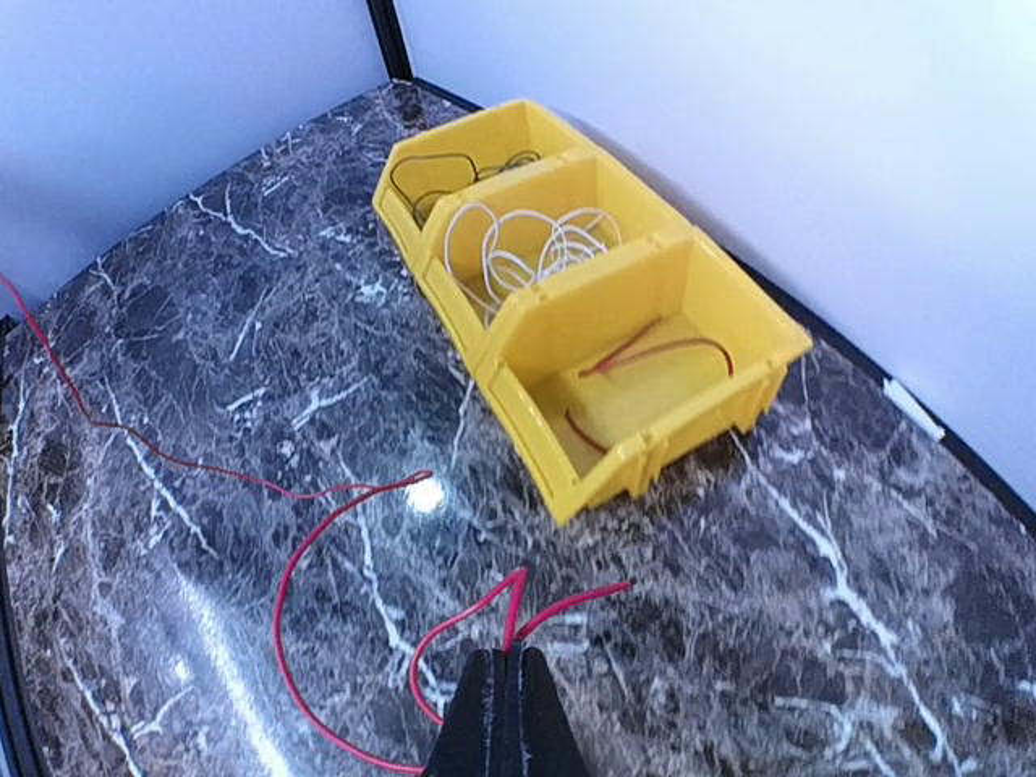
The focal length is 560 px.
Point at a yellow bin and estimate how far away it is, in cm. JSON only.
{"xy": [649, 348], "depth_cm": 39.6}
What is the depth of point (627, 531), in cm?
32.9
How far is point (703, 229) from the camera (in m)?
0.48
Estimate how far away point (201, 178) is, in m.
0.70
